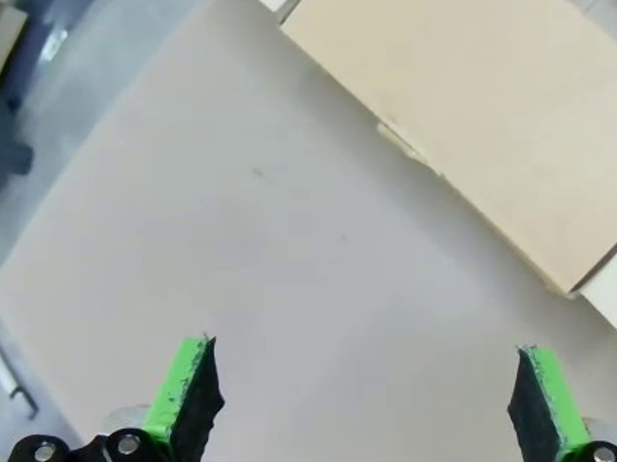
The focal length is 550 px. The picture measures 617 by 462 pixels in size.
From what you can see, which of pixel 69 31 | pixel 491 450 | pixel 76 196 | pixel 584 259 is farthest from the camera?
pixel 69 31

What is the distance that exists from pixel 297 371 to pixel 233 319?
0.068 metres

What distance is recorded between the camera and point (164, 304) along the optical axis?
18.41 inches

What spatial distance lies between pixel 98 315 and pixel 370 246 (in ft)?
0.882

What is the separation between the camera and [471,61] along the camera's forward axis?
298 millimetres

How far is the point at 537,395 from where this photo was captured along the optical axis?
0.383 ft

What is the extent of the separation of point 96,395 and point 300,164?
293mm

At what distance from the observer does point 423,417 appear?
0.389 metres

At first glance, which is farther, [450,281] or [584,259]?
[450,281]

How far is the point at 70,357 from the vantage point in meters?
0.500

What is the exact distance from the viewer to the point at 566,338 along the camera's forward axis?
0.361m

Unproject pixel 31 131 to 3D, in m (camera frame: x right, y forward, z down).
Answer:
(-0.777, 1.388, -0.278)

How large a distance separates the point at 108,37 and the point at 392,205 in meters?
1.196

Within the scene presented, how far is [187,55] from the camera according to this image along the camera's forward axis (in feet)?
1.577

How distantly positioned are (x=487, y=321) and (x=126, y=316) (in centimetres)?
31.4

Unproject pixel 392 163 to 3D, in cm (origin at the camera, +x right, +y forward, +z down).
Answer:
(6.4, 41.2, -5.2)

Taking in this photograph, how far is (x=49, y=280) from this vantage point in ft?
1.699

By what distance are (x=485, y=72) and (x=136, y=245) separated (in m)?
0.335

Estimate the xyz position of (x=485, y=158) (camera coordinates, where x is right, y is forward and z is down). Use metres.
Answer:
(0.098, 0.293, -0.041)

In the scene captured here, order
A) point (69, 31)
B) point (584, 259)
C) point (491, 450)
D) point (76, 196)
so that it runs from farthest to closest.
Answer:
point (69, 31) > point (76, 196) > point (491, 450) > point (584, 259)

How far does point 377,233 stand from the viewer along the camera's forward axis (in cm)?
41.2

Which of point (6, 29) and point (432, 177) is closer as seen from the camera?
point (432, 177)
